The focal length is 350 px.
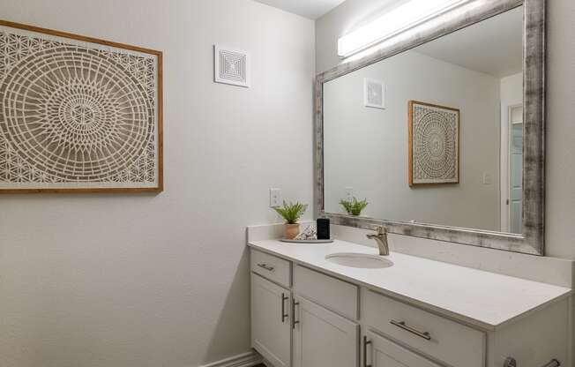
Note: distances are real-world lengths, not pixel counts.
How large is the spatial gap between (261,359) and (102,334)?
974 mm

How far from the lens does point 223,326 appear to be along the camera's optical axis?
212 centimetres

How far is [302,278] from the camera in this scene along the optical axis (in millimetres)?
1706

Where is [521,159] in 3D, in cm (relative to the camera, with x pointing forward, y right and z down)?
(138, 92, -10)

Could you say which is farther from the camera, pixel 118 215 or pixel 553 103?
pixel 118 215

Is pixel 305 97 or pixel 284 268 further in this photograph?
pixel 305 97

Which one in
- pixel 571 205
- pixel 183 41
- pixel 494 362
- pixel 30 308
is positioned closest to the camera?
pixel 494 362

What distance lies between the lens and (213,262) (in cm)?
209

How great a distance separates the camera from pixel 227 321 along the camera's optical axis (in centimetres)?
214

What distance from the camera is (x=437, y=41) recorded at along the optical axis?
170 cm

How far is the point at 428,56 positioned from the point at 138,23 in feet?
4.98

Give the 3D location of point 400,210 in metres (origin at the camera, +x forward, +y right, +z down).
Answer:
(1.89, 0.61, 0.15)

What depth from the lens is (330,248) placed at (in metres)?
2.00

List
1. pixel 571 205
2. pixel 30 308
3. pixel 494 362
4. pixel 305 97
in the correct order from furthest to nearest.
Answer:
1. pixel 305 97
2. pixel 30 308
3. pixel 571 205
4. pixel 494 362

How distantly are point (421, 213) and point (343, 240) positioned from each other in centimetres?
61

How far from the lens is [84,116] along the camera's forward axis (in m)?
1.70

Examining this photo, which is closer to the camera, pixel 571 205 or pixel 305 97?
pixel 571 205

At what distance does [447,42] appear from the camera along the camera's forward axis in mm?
1664

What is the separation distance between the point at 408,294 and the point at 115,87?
1.66 meters

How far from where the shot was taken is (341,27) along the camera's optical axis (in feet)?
7.40

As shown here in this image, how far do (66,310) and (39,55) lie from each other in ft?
3.96

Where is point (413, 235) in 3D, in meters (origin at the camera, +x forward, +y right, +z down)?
(1.79, 0.65, 0.27)

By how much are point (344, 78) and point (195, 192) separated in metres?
1.18
